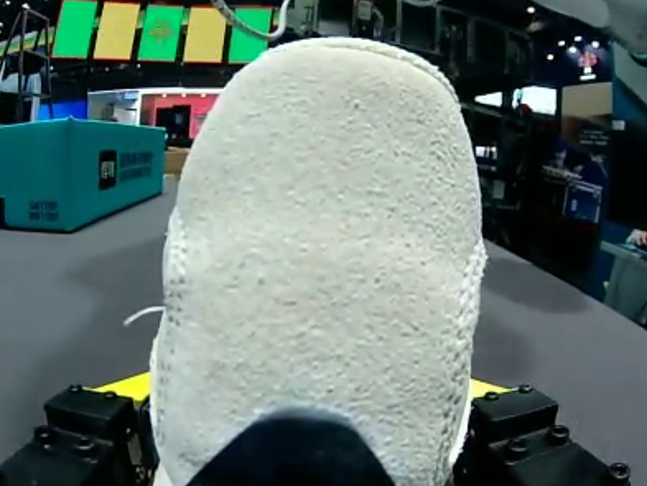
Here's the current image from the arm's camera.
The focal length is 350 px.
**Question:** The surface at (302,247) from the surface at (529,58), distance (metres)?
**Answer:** 3.169

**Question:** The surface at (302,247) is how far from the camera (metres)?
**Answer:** 0.055

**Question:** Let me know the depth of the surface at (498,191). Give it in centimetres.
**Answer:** 265.0

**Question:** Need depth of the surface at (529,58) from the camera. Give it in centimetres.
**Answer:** 223.0

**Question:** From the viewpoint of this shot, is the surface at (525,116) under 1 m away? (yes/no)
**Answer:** no

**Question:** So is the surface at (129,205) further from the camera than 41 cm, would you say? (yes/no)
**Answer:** yes

